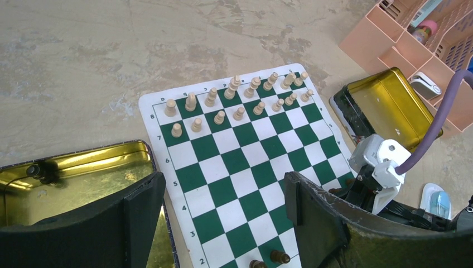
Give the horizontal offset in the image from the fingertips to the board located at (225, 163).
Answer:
left: 15 mm
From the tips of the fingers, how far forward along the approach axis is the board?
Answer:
about 143 mm
